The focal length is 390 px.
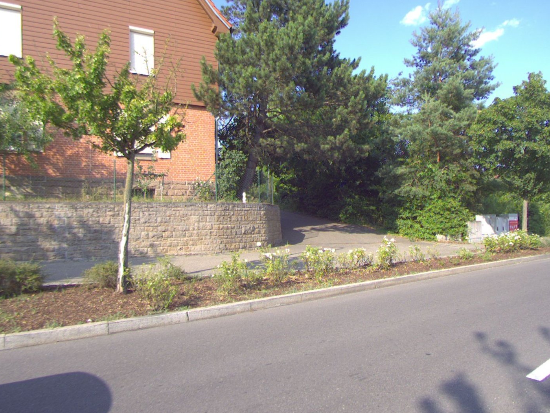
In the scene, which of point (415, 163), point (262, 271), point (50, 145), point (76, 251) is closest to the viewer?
point (262, 271)

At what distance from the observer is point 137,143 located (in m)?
6.20

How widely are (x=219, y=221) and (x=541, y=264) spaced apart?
33.5 feet

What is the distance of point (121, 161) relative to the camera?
14.7 meters

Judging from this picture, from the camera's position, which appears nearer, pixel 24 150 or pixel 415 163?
pixel 24 150

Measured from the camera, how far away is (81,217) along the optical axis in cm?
1144

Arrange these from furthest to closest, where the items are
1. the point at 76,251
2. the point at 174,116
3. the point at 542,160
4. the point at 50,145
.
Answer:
the point at 542,160, the point at 50,145, the point at 76,251, the point at 174,116

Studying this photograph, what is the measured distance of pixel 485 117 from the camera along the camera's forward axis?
51.5 feet

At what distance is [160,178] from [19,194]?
15.3 ft

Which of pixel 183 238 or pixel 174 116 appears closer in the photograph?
pixel 174 116

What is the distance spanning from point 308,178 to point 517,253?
1862 cm

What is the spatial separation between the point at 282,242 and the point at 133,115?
11.3 m

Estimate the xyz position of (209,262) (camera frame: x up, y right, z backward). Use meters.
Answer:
(-1.45, -1.77, -10.51)

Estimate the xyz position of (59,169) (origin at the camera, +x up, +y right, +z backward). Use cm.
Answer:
(127, -759, -1388)

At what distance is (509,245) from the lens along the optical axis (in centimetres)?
1349

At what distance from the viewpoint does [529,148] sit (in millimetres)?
16432

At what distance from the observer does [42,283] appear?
22.6 feet

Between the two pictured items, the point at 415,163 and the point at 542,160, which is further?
the point at 415,163

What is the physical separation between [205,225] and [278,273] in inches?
219

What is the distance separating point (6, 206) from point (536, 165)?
60.0 ft

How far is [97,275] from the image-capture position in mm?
6438

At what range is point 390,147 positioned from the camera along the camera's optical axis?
21060 millimetres

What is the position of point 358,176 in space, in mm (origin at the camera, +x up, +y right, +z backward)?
(1913, 5496, -25689)
